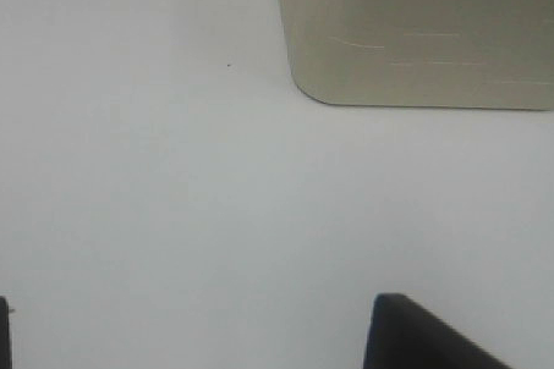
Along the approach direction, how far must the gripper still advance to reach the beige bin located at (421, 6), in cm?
26.7

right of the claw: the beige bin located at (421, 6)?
Yes.

